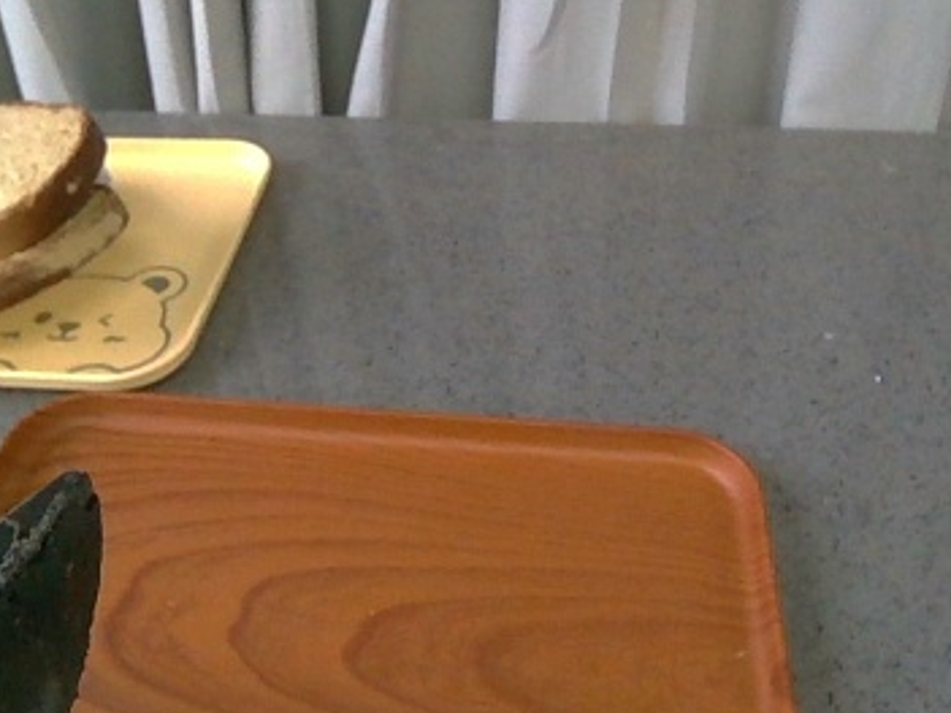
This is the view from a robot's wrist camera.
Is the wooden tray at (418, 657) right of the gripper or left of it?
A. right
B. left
B. left
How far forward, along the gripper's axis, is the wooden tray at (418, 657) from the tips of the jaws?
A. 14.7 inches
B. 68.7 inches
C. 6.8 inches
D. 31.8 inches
C. 6.8 inches
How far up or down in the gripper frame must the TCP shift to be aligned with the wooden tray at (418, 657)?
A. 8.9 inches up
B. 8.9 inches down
B. 8.9 inches down
